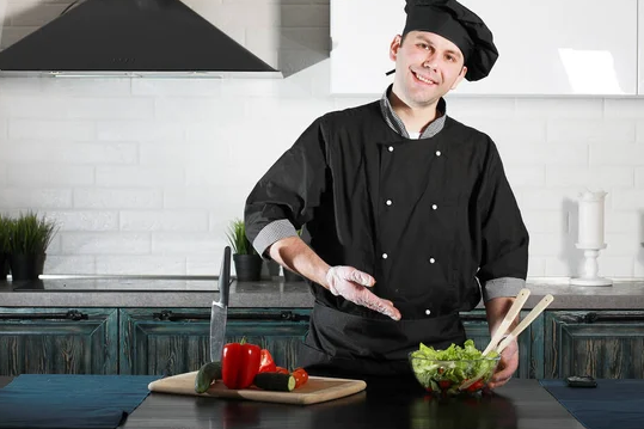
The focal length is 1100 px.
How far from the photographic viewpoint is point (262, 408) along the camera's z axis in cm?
246

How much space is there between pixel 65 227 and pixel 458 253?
2.47 metres

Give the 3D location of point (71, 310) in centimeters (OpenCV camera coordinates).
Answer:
(-100, 38, 438)

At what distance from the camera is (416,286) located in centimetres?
315

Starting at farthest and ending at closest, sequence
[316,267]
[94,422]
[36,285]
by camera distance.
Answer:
[36,285] > [316,267] > [94,422]

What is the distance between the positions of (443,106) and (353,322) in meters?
0.72

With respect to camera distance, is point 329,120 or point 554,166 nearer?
point 329,120

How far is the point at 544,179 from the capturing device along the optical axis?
509 cm

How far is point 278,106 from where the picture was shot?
506 cm

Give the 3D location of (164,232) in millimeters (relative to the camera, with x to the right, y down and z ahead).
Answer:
(-731, 83, 5102)

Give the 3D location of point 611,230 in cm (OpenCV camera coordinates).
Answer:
(135, 7, 512)

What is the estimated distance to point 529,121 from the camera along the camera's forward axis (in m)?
5.06

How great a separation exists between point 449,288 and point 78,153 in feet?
8.10

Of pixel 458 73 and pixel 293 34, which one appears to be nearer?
pixel 458 73

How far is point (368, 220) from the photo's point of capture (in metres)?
3.19

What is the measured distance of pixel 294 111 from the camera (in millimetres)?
5057

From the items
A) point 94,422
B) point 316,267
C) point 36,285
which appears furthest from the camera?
point 36,285

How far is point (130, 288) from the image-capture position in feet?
15.3

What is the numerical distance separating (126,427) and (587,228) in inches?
122

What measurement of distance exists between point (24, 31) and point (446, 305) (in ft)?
9.04

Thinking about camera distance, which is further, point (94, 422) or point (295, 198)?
point (295, 198)

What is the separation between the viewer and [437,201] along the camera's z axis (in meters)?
3.21

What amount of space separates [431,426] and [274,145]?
2960mm
